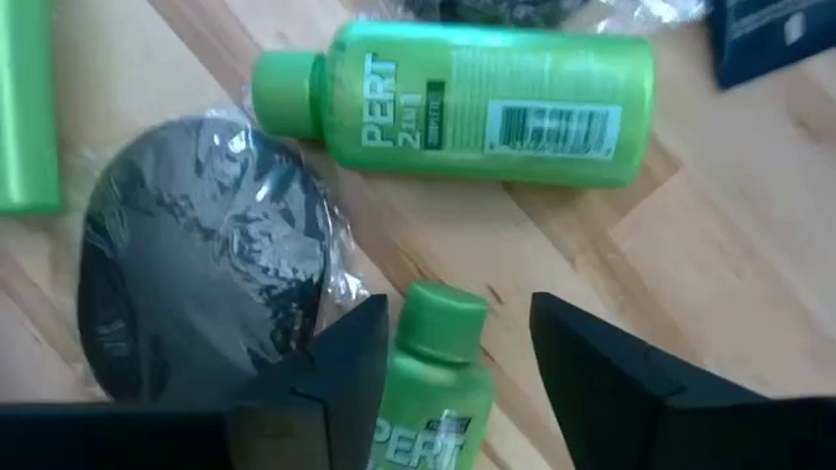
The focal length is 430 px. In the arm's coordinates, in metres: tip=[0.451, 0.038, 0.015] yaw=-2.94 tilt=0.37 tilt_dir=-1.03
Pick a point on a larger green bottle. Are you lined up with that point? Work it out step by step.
Larger green bottle: at (472, 97)
Where the gripper would land: (467, 306)
Gap right in the picture ≈ 0.001 m
Gap up in the picture ≈ 0.053 m
Picture right, in the arm's axes = (cos(yaw), sin(yaw)) = (cos(-2.94), sin(-2.94)) = (-0.980, -0.200)
Picture up, in the arm's axes = (-sin(yaw), cos(yaw)) = (0.200, -0.980)
Move = gap right × picture right + gap up × picture up = 0.001 × (-0.980, -0.200) + 0.053 × (0.200, -0.980) = (0.010, -0.052) m
Goal = tip + move = (0.451, 0.038) + (0.010, -0.052) = (0.461, -0.014) m
Distance to move = √(0.010² + (-0.052)²) = 0.053 m
Lined up (within 0.02 m)? 0.053 ≥ 0.02, so no
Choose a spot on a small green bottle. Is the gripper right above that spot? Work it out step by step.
Small green bottle: at (431, 379)
Where the gripper would land: (467, 306)
Gap right in the picture ≈ -0.009 m
Gap up in the picture ≈ -0.018 m
Picture right, in the arm's axes = (cos(yaw), sin(yaw)) = (cos(-2.94), sin(-2.94)) = (-0.980, -0.200)
Picture up, in the arm's axes = (-sin(yaw), cos(yaw)) = (0.200, -0.980)
Move = gap right × picture right + gap up × picture up = -0.009 × (-0.980, -0.200) + (-0.018) × (0.200, -0.980) = (0.005, 0.019) m
Goal = tip + move = (0.451, 0.038) + (0.005, 0.019) = (0.456, 0.057) m
Distance to move = √(0.005² + 0.019²) = 0.01965 m
Lined up (within 0.02 m)? 0.01965 < 0.02, so yes
